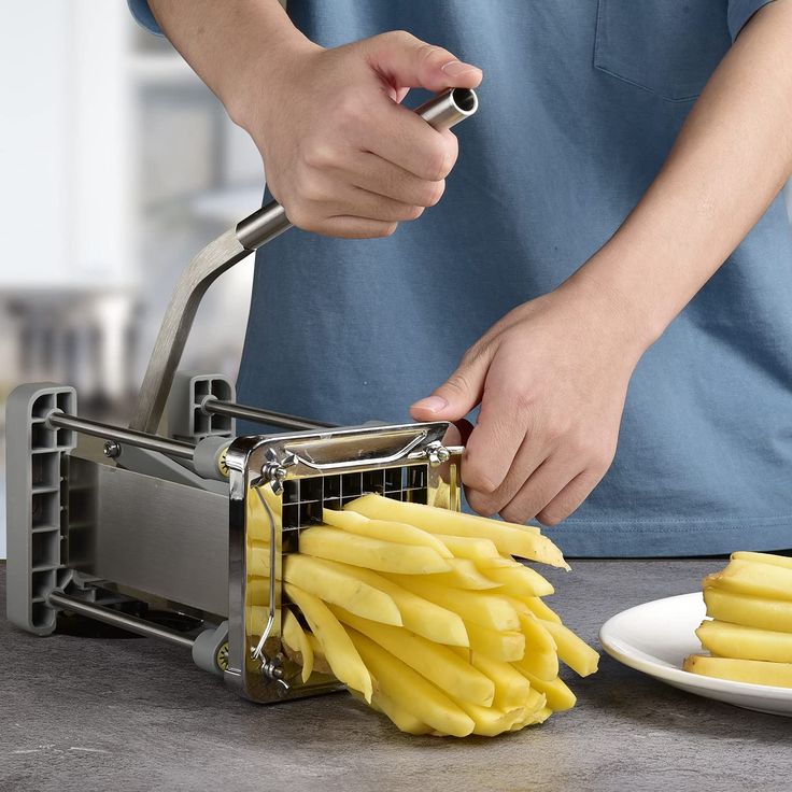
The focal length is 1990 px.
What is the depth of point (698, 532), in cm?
133.5
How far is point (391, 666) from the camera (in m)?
0.941
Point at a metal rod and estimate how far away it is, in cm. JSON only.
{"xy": [236, 253], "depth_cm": 111.5}
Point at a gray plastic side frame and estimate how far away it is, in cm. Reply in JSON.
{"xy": [36, 500], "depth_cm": 110.4}
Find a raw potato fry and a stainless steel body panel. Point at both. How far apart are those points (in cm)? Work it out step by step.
Raw potato fry: pixel (463, 527), depth ≈ 95.2 cm
Stainless steel body panel: pixel (153, 536), depth ≈ 104.1 cm
Gap in the image plane ≈ 15.9 cm
Depth gap = 104.1 - 95.2 = 8.9 cm
Total distance = √(gap in the image plane² + depth gap²) = √(15.9² + 8.9²) = 18.2 cm
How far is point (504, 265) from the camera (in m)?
1.356
